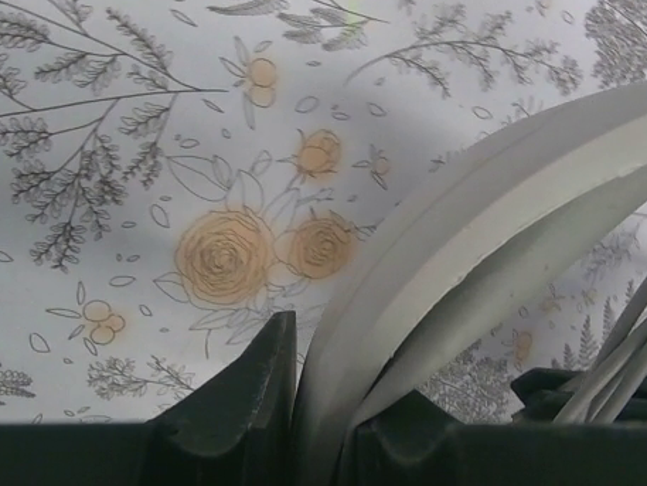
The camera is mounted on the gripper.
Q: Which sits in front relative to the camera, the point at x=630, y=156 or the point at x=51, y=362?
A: The point at x=630, y=156
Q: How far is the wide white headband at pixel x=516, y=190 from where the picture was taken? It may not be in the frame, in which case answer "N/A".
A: 7.6 cm
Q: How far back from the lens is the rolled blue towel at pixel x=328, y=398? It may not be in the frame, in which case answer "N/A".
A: N/A
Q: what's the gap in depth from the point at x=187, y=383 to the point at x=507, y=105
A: 3.6 cm
